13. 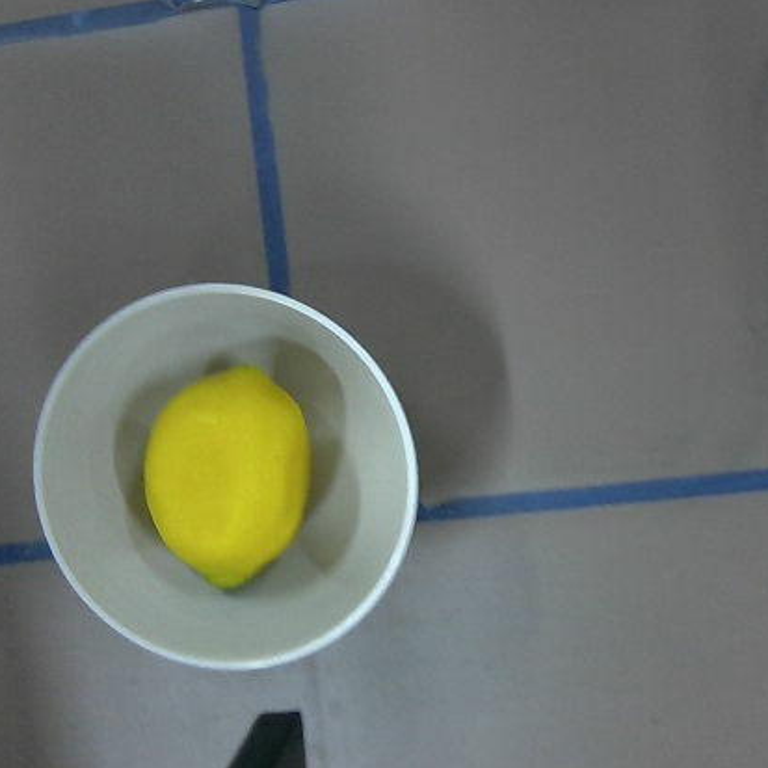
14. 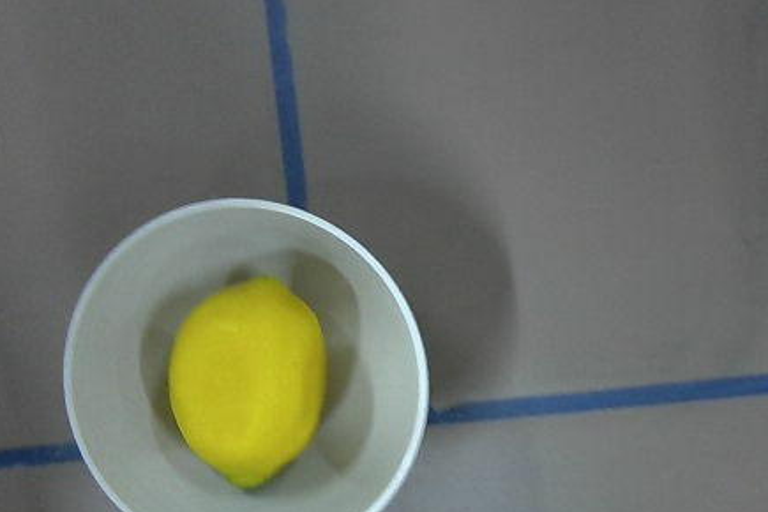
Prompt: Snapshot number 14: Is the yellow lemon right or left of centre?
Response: left

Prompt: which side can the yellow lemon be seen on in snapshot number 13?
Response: left

